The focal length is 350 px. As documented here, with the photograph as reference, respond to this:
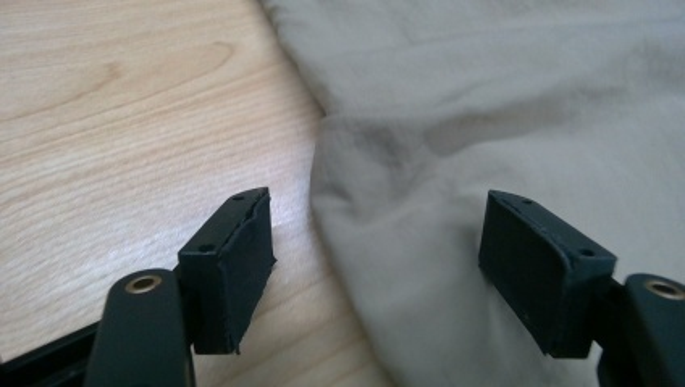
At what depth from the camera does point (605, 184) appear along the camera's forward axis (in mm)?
122

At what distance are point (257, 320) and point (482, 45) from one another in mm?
139

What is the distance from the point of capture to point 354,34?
0.451ft

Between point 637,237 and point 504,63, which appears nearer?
point 637,237

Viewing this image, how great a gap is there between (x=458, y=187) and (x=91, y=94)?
0.128 m

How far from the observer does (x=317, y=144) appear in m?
0.112

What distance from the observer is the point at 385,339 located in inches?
3.27

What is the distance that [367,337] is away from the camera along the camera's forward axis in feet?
0.300

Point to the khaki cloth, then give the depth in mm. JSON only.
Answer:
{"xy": [483, 104], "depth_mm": 123}

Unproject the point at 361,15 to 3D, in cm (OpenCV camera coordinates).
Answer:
(0.8, -7.5, 14.6)

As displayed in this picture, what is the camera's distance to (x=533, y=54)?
152 mm

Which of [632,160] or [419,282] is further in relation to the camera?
[632,160]

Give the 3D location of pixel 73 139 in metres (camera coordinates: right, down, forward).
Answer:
(-0.087, -0.017, 0.113)

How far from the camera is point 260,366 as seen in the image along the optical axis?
0.094 metres

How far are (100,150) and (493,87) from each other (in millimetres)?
139

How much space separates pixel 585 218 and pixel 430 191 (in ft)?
0.177

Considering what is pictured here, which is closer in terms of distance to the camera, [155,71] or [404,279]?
[404,279]

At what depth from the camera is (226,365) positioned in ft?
0.305
